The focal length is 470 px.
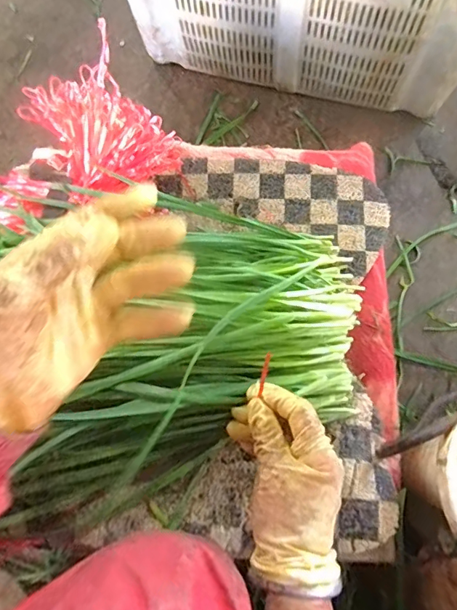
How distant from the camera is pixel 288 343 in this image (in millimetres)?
397

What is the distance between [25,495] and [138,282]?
0.836 ft

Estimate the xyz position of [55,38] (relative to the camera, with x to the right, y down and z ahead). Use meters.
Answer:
(-0.380, -0.583, 0.963)

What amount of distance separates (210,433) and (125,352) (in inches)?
4.16

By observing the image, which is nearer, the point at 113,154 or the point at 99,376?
the point at 99,376

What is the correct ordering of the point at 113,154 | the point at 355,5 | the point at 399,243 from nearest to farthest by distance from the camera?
the point at 113,154, the point at 355,5, the point at 399,243

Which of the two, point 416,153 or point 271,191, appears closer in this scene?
point 271,191

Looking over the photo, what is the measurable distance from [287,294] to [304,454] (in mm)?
124

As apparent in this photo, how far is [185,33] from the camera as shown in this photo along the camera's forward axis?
780mm

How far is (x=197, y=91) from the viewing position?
35.22 inches

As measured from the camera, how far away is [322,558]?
1.086 ft

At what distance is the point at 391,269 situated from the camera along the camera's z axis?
30.32 inches

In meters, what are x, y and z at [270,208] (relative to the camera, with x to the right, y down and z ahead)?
(0.048, -0.109, 0.512)

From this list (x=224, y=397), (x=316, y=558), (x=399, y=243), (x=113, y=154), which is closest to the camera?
(x=316, y=558)

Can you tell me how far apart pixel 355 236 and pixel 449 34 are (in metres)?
0.407

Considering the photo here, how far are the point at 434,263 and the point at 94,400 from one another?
59.7 cm

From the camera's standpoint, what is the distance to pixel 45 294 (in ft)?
0.787

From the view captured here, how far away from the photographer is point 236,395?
1.316 feet

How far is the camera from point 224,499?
1.497 ft

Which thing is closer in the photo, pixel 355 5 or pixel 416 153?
pixel 355 5

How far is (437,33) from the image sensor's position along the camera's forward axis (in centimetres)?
63.5

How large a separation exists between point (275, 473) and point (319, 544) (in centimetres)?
4.8

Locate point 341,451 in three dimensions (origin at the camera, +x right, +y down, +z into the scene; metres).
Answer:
(0.101, 0.125, 0.442)
